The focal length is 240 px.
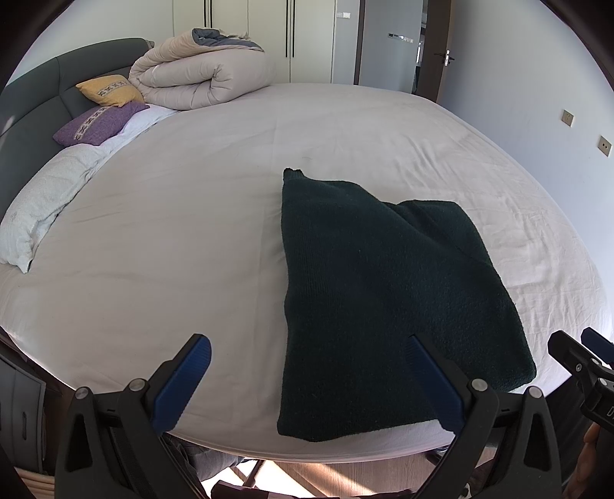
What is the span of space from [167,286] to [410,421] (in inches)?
10.70

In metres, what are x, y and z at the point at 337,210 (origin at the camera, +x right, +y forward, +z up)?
(0.038, 0.291, 0.070)

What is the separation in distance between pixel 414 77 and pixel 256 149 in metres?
2.666

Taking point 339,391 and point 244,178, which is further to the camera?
point 244,178

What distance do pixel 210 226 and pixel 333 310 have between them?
20.1 cm

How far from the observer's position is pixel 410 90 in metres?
1.973

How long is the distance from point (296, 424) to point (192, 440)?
0.104 metres

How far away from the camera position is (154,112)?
0.826 meters

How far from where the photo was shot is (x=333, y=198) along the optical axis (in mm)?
308

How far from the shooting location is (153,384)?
0.212 feet

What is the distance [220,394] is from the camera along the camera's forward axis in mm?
171

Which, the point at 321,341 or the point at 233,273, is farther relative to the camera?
the point at 233,273

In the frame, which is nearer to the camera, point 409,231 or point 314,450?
point 314,450

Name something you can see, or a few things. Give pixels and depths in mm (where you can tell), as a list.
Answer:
- yellow cushion [109,90]
- purple cushion [98,122]
- bed [192,230]: 293 mm
- rolled duvet [200,80]: 807 mm

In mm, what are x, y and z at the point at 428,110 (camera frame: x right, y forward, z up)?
(584, 856, 753)

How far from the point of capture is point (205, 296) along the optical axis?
0.228 m

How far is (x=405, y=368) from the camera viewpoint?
0.168 metres

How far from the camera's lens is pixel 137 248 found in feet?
0.902
